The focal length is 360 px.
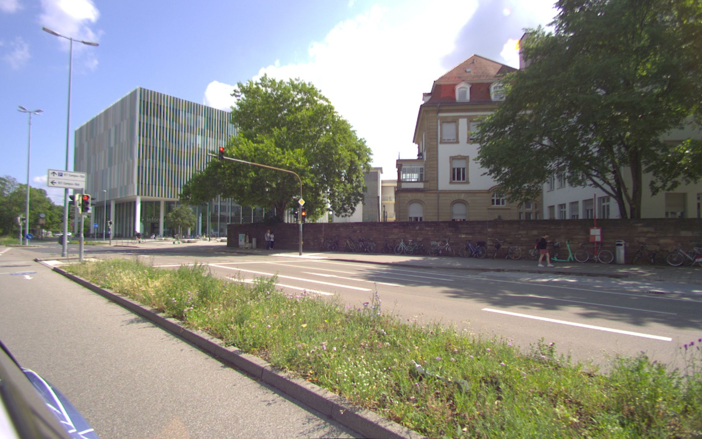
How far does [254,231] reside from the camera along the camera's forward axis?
35.5m

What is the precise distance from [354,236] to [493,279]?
14.9m

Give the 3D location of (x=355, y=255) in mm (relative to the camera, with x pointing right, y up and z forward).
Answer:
(729, -2568, 26170)

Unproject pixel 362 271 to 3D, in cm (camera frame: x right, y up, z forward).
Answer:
(71, -223, 1580)

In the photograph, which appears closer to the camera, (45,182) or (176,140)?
(45,182)

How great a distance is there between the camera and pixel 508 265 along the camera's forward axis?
18.3 metres

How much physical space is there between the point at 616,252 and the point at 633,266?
1.11m

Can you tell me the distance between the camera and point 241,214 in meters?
77.4

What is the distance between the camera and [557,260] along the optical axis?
18.9 m

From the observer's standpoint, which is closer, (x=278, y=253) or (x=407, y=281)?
(x=407, y=281)

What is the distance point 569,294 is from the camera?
1020 centimetres

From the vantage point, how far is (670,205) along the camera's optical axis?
2447cm

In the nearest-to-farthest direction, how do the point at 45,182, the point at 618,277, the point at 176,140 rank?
the point at 618,277 → the point at 45,182 → the point at 176,140

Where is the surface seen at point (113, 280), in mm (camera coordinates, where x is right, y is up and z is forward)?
(-5919, -1528, 9299)

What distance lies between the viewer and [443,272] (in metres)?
16.5

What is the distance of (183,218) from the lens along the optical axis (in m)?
57.6

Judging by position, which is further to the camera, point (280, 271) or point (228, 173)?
point (228, 173)

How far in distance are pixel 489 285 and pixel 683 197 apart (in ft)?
72.9

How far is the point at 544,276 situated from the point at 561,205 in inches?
919

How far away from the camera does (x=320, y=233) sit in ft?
98.8

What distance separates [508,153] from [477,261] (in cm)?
589

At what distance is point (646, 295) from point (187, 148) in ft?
258

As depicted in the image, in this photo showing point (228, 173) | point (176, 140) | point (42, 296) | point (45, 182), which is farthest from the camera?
point (176, 140)
